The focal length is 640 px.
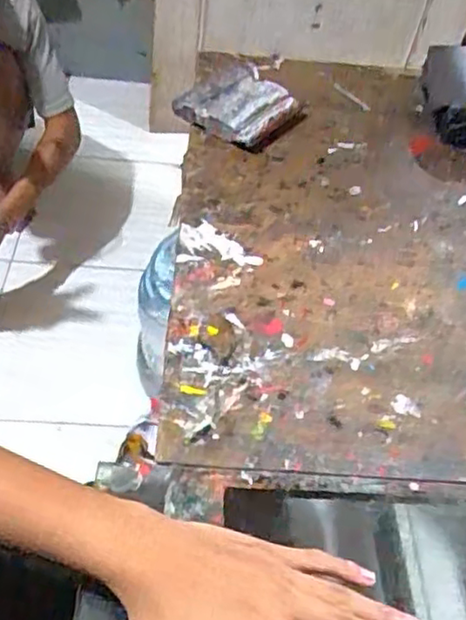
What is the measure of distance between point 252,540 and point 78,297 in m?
0.98

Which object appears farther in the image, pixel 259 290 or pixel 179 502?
pixel 259 290

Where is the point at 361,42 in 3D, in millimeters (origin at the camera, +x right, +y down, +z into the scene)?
(319, -666, 1581)

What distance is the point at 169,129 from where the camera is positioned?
164.4 cm

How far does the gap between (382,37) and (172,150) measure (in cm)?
59.2

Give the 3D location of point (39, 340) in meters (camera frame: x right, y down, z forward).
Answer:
(-0.385, 0.059, 1.262)

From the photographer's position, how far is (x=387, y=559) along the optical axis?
442mm

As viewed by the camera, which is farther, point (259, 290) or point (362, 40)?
point (362, 40)

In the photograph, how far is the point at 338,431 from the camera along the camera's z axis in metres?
0.50

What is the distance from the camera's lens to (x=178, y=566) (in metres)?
0.38

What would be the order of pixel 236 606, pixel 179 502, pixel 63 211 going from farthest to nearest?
1. pixel 63 211
2. pixel 179 502
3. pixel 236 606

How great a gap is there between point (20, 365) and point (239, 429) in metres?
0.85

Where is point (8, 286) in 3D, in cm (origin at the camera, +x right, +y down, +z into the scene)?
(-46.8, -5.0, 131.5)

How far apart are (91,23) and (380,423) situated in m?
1.37

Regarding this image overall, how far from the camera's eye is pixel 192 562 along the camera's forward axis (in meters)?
0.38

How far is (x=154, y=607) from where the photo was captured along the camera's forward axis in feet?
1.19

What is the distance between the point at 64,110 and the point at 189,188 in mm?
638

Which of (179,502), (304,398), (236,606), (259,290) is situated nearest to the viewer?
(236,606)

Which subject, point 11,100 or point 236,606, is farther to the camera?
point 11,100

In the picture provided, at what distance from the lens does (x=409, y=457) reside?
19.17 inches

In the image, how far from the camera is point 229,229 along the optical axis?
0.62 meters

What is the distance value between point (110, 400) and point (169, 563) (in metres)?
0.87

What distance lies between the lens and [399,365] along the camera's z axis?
0.54m
